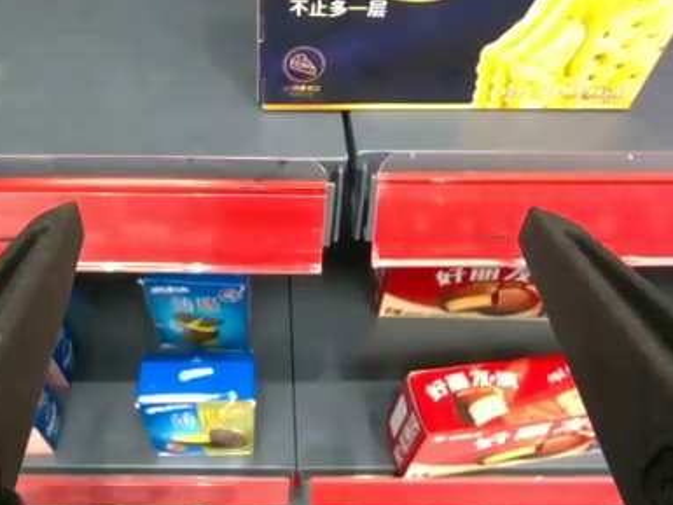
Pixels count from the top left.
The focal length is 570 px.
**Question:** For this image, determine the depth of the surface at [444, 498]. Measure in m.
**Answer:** ~0.576 meters.

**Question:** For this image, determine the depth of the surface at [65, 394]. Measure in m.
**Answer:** ~0.551 meters.

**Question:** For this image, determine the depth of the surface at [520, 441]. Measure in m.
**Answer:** ~0.532 meters.

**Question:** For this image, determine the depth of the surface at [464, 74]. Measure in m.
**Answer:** ~0.242 meters.

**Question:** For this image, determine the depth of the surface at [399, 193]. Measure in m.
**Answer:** ~0.238 meters.

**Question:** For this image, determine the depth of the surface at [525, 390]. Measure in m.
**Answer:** ~0.520 meters.

